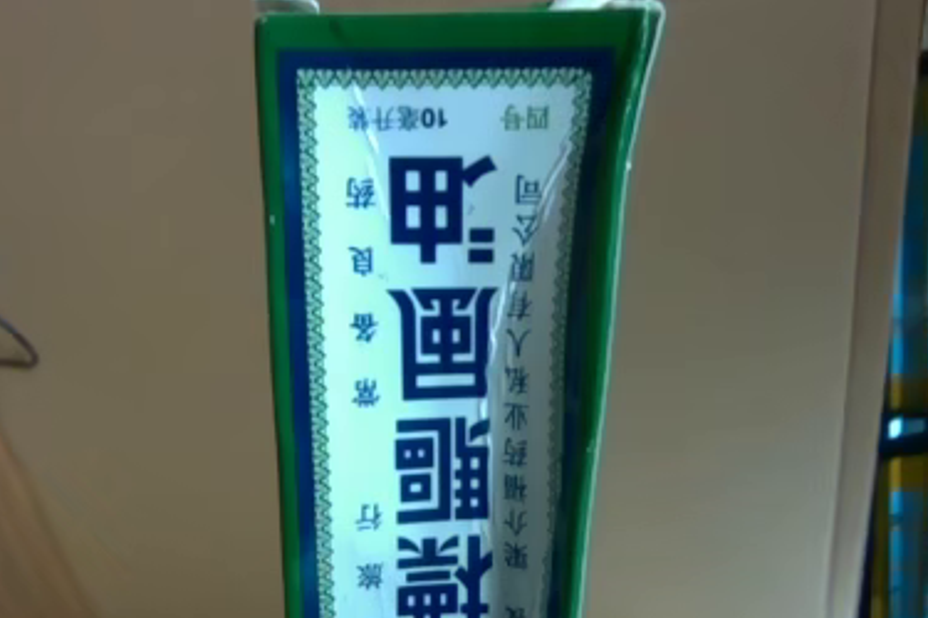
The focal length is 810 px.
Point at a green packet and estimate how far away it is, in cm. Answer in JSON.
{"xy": [451, 122], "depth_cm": 6.1}
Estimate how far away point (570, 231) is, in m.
0.064
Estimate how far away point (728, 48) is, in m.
0.583
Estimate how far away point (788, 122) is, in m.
0.610
